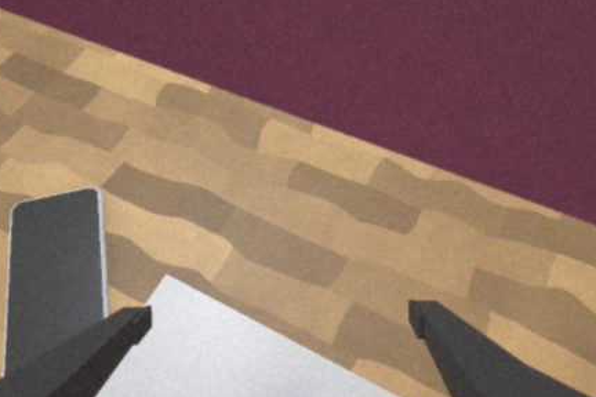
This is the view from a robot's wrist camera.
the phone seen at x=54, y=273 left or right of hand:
left
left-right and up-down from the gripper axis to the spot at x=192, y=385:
left 6.9 centimeters, down 11.6 centimeters
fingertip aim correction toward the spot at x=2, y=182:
left 24.5 centimeters, up 0.9 centimeters
